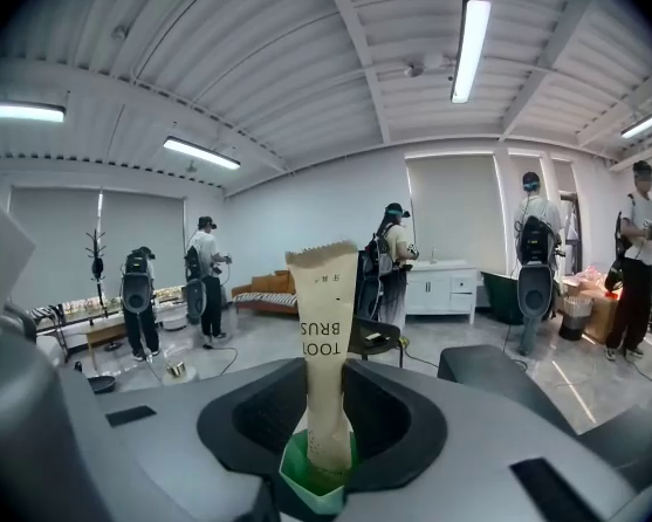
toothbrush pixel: (x=324, y=344)
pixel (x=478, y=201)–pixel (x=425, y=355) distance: 2.44 m
